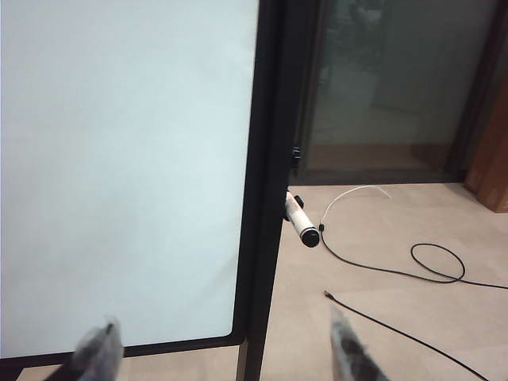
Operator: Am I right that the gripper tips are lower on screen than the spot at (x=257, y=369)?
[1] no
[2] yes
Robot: 1
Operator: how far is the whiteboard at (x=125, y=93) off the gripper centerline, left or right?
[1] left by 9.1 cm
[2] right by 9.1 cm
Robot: 1
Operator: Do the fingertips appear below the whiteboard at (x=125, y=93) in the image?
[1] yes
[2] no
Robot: 1
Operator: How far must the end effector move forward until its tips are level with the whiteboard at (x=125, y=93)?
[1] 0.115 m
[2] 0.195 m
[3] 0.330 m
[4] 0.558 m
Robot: 2
